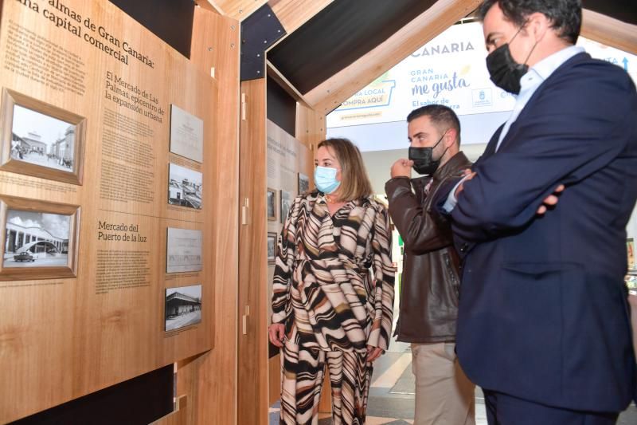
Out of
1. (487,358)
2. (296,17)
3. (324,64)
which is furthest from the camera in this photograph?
(324,64)

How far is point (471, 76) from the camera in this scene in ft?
17.9

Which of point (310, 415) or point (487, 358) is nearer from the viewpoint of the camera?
point (487, 358)

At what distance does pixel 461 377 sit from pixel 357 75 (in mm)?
2789

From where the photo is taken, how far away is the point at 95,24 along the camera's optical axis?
1.72 m

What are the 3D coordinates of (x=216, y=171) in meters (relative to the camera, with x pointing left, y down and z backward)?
(0.55, -0.22, -2.58)

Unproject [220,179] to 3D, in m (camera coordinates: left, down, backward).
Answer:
(0.54, -0.18, -2.59)

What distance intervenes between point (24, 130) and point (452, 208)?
1265mm

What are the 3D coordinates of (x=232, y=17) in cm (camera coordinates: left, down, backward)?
(48, -109, -265)

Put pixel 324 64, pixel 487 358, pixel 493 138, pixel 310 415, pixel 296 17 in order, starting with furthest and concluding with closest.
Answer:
pixel 324 64 → pixel 296 17 → pixel 310 415 → pixel 493 138 → pixel 487 358

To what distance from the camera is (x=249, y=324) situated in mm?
2854

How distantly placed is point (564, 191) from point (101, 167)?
149cm

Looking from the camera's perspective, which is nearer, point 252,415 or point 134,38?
point 134,38

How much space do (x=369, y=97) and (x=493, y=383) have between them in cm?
512

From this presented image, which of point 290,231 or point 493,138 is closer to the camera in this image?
point 493,138

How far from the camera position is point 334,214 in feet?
8.20

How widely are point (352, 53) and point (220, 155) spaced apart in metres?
1.79

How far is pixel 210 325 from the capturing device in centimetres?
249

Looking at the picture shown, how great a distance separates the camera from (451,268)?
202 centimetres

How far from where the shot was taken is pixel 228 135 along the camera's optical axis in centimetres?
259

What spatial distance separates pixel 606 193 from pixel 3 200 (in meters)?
1.55

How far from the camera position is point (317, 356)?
7.68 feet

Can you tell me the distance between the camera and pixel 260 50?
2.85 m
